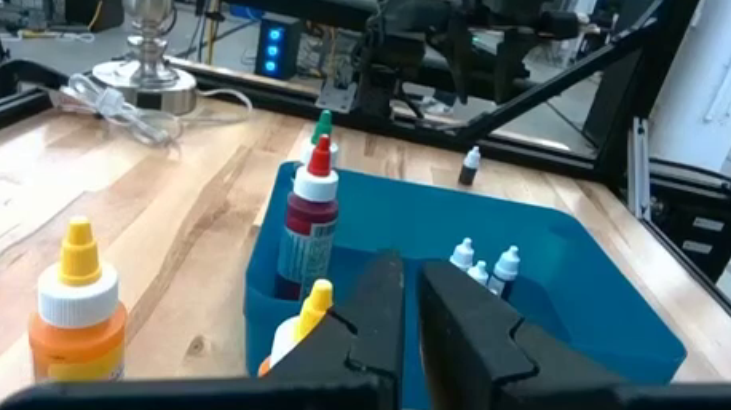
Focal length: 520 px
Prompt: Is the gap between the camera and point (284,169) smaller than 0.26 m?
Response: nope

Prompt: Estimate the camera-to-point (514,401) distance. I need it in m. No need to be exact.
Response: 0.06

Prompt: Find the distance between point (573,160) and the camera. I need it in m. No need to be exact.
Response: 0.84

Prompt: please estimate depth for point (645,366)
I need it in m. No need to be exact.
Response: 0.33

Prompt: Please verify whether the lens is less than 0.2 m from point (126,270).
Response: nope

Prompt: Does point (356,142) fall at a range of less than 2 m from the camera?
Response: yep

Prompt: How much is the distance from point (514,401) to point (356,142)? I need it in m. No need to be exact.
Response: 0.74

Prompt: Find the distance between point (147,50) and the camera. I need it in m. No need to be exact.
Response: 0.71

